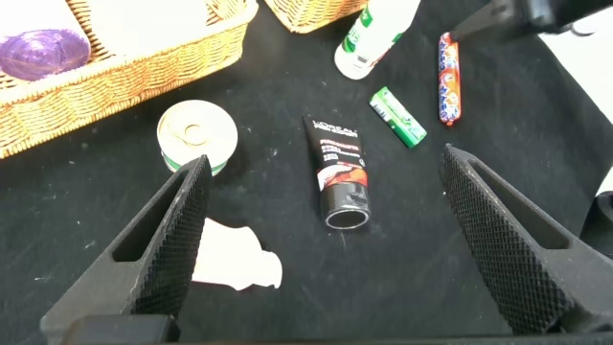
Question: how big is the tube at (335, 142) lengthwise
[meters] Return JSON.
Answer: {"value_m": 0.118}

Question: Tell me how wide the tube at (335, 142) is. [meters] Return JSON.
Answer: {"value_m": 0.049}

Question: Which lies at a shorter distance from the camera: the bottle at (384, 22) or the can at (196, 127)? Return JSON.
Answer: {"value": "can"}

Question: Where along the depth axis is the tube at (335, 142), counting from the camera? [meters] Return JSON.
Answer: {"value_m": 0.328}

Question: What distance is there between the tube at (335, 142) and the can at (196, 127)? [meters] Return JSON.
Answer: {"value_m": 0.141}

